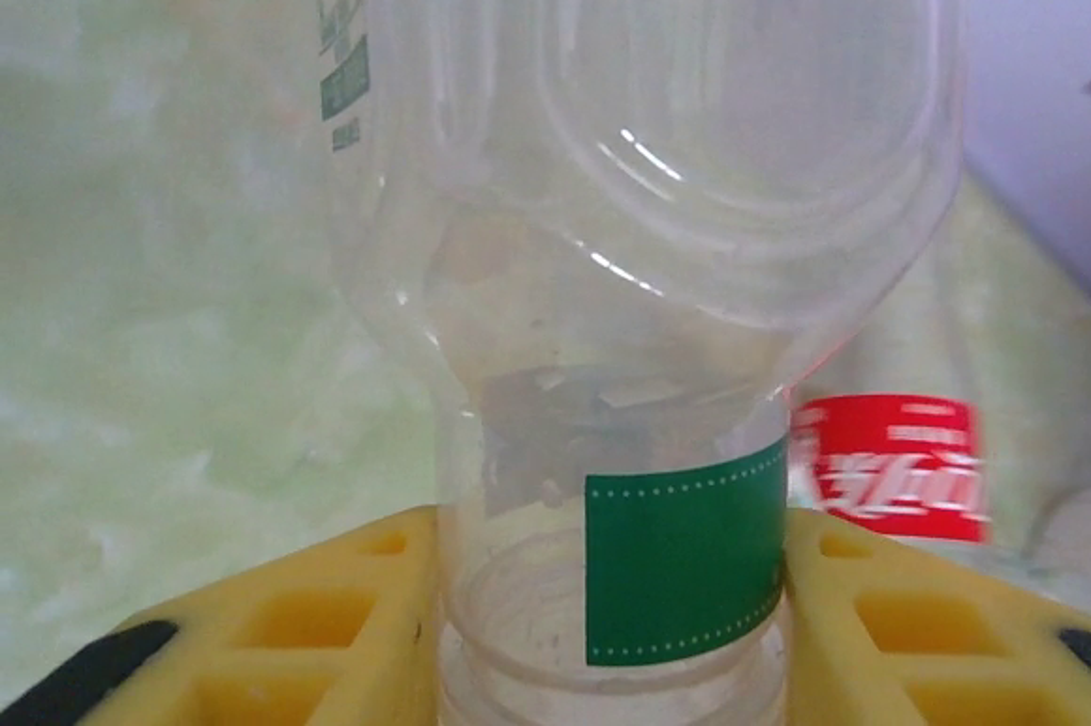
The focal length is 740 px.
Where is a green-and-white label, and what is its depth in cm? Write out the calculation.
Location: (683, 546)
Opposite edges: (685, 471), (685, 657)
Apparent span = 657 - 471 = 186 px
Actual span: about 1.8 cm
Distance from the camera = focal length * actual span / apparent span = 740 * 1.8 / 186 = 7.2 cm
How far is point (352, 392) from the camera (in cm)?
20.2
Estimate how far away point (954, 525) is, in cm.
23.3
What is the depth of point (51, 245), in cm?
17.3
